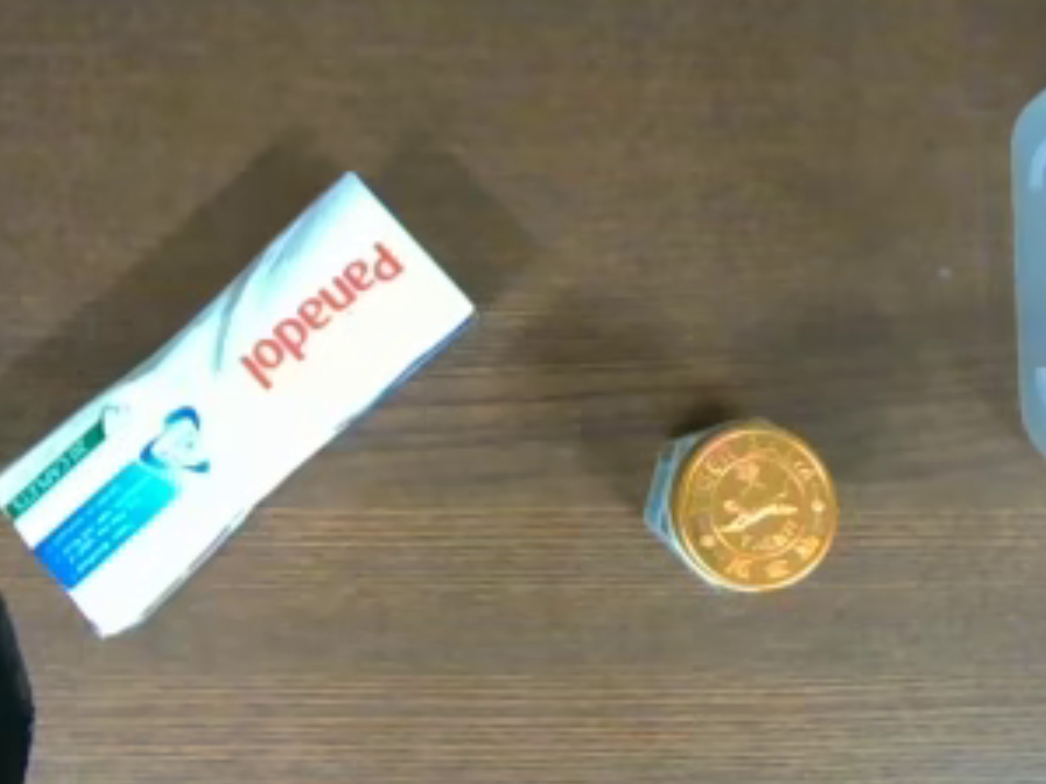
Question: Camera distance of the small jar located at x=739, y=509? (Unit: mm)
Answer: 268 millimetres

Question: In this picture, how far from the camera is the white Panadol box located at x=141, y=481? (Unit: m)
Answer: 0.278 metres

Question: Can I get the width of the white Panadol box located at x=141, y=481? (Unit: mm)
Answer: 44 millimetres

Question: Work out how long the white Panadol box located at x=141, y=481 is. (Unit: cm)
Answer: 11.8 centimetres

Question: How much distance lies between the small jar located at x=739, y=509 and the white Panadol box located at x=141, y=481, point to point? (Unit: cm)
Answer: 14.6 centimetres

